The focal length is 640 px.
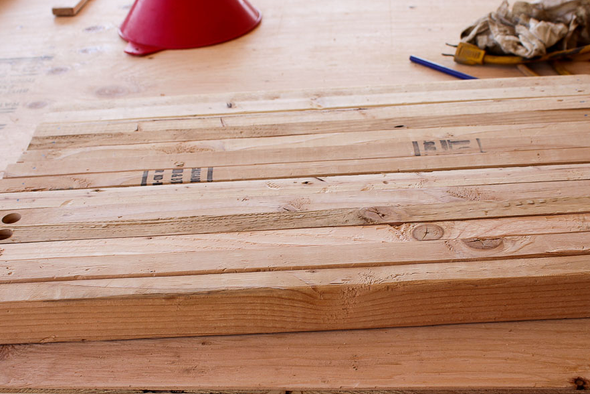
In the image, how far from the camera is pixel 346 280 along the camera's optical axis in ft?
2.40

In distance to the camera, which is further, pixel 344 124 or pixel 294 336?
pixel 344 124

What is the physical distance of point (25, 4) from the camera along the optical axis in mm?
1713

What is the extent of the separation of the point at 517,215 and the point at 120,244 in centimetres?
51

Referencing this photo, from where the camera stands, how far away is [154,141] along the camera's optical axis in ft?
3.30

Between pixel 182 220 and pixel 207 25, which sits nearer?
pixel 182 220

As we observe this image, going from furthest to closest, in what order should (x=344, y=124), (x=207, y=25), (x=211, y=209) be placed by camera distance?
(x=207, y=25) > (x=344, y=124) > (x=211, y=209)

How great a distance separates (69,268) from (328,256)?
31 cm

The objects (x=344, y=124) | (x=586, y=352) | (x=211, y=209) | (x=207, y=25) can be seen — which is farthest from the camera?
(x=207, y=25)

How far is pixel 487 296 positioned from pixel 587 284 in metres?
0.11

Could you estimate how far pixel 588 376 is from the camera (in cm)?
69

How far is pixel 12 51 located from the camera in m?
1.49

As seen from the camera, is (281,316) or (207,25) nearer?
(281,316)

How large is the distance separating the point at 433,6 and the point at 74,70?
2.75 ft

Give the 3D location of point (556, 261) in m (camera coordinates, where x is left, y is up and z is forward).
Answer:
(-0.30, -0.08, 0.74)

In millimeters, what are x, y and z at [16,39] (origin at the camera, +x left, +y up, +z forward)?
(662, 375, 1537)

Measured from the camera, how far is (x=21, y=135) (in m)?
1.18

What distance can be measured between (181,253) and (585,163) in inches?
22.5

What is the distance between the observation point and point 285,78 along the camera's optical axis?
1271 millimetres

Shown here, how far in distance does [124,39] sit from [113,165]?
63cm

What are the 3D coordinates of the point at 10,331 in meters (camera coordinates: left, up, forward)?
(0.34, -0.16, 0.77)

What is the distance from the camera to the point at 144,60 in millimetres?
1393

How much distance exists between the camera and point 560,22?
1.29 meters
